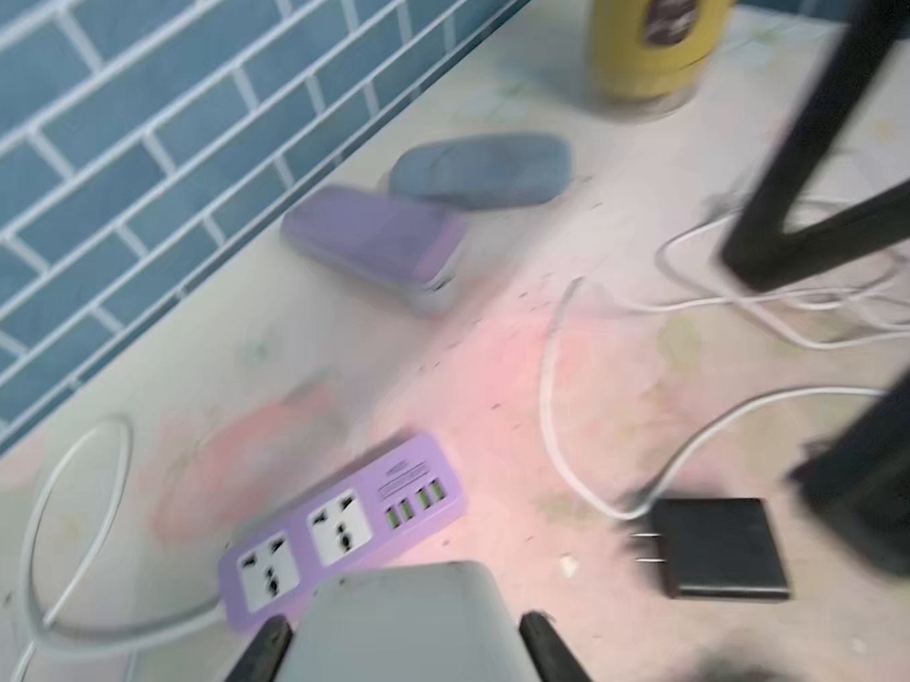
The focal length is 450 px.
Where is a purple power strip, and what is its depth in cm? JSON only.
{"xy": [359, 521], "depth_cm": 27.4}
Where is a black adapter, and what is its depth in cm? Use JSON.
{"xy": [718, 555], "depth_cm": 23.0}
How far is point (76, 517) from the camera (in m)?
0.350
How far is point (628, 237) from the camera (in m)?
0.361
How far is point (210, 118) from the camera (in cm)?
37.8
